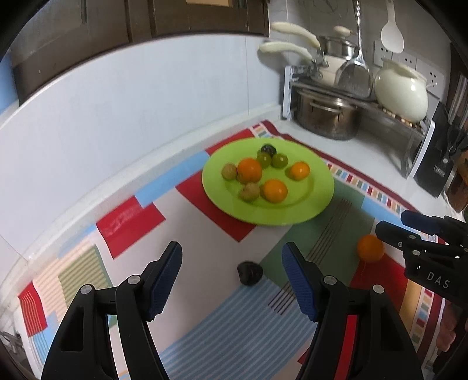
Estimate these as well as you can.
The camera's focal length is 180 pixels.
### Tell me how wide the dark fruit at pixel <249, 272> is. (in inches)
1.1 inches.

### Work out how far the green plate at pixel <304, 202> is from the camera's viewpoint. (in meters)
0.252 meters.

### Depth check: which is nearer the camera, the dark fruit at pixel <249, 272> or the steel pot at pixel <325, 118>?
The dark fruit.

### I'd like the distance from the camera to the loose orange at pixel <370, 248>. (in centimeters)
16.5 centimeters.

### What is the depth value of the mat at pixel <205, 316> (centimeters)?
16.3 centimeters.

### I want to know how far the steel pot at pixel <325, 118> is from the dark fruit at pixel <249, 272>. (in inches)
15.6 inches.

